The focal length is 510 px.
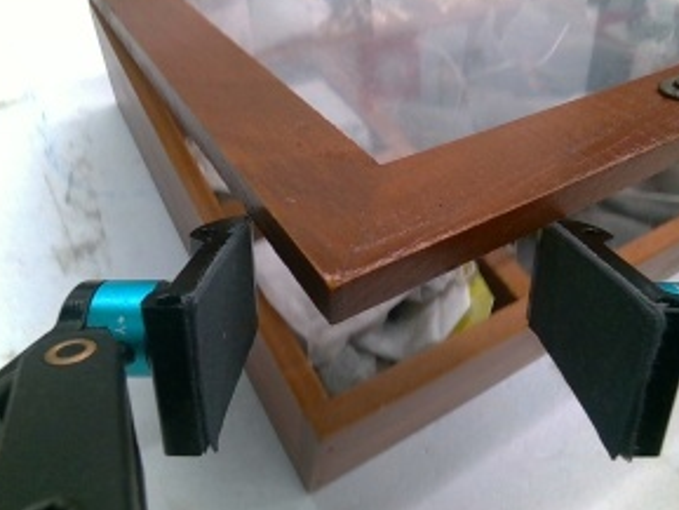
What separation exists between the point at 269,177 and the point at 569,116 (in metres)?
0.071

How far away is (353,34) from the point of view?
192 mm

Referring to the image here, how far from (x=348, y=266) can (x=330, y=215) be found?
1.2cm

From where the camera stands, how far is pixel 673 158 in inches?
4.48

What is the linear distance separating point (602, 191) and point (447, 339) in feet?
0.158

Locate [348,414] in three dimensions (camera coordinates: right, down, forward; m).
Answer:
(0.002, 0.034, 0.110)

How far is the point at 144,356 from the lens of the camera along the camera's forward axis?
0.254 ft

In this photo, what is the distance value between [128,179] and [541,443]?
0.184m

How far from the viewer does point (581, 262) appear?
0.278ft

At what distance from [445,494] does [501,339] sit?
56 mm

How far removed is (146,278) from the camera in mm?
185

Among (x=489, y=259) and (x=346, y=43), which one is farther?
(x=346, y=43)

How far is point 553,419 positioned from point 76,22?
303 mm

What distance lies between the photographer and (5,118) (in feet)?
0.745

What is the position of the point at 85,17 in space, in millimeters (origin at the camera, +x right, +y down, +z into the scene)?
(-141, -132, 283)

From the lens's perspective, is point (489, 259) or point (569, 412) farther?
point (569, 412)

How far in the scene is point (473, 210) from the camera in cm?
8.8

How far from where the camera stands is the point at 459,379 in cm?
13.3

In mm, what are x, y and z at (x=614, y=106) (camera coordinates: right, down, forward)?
(66, -35, 119)

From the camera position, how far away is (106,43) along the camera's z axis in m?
0.192

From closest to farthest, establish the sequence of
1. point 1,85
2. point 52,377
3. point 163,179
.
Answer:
point 52,377
point 163,179
point 1,85

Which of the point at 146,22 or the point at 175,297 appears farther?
the point at 146,22

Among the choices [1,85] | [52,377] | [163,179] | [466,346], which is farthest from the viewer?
[1,85]
